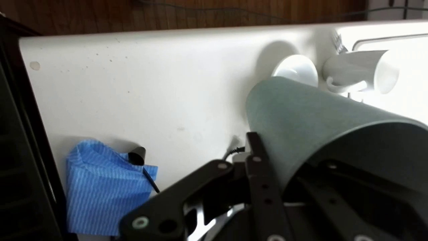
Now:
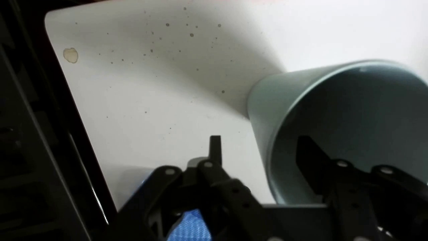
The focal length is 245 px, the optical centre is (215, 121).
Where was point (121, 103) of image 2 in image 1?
[66, 95]
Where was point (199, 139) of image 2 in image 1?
[114, 117]
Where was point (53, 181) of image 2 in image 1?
[21, 139]
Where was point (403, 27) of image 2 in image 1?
[215, 64]
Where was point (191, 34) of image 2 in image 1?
[111, 60]
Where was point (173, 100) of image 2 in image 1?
[99, 95]
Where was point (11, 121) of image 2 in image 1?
out of view
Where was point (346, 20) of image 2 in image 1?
[189, 59]
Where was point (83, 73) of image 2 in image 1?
[42, 76]
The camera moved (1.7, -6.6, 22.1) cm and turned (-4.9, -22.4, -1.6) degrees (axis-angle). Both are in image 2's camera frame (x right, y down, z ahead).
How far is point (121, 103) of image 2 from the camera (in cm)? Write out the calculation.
Match in image 1: (66, 95)
Lens distortion: small
With the camera's turn undone = (66, 95) rotated by (4.9, 22.4, 1.6) degrees = (177, 76)
Disparity in x = 177 - 121 = 56 px
Pixels from centre = 177 - 215 = -38 px
Depth = (focal length * move right - pixels from centre * move ahead) / disparity = (245 * 1.7 - (-38) * 22.1) / 56 = (416.5 - (-839.8)) / 56 = 1256.3 / 56 = 22.4 cm
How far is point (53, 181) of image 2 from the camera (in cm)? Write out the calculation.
Match in image 1: (21, 139)
Lens distortion: small
With the camera's turn undone = (21, 139) rotated by (4.9, 22.4, 1.6) degrees = (145, 113)
Disparity in x = 145 - 53 = 92 px
Pixels from centre = 145 - 215 = -70 px
Depth = (focal length * move right - pixels from centre * move ahead) / disparity = (245 * 1.7 - (-70) * 22.1) / 92 = (416.5 - (-1547)) / 92 = 1963.5 / 92 = 21.3 cm
